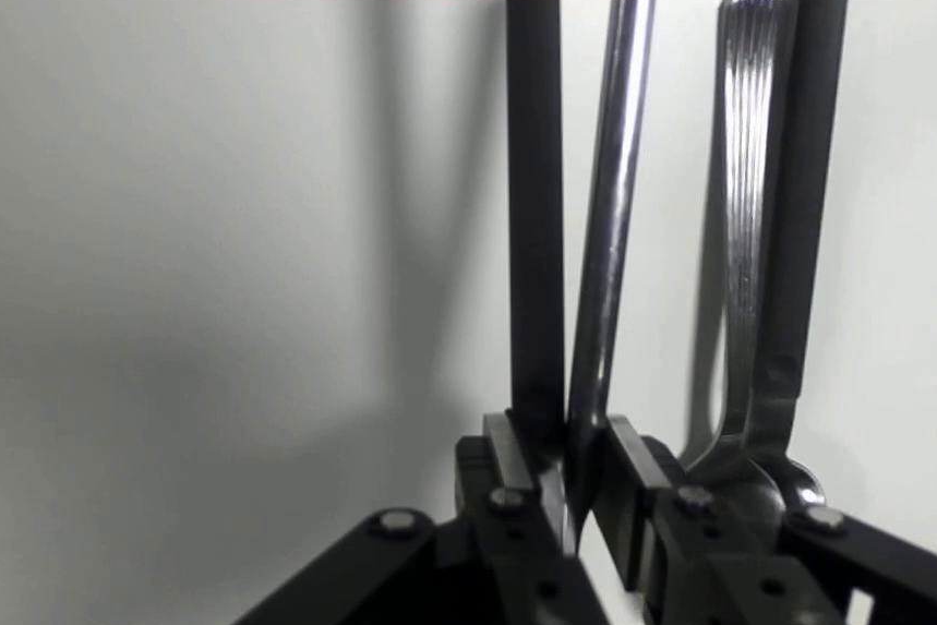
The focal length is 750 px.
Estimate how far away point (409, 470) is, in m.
0.226
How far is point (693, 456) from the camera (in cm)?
22.9
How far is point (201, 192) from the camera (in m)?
0.192
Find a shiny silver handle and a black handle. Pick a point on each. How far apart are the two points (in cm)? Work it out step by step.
Shiny silver handle: at (613, 212), depth ≈ 15.0 cm
Black handle: at (537, 212), depth ≈ 15.5 cm
Gap across the image ≈ 1.5 cm
Depth gap = 15.5 - 15.0 = 0.5 cm
Straight-line distance = sqrt(gap across the image^2 + depth gap^2) = sqrt(1.5^2 + 0.5^2) = 1.6 cm
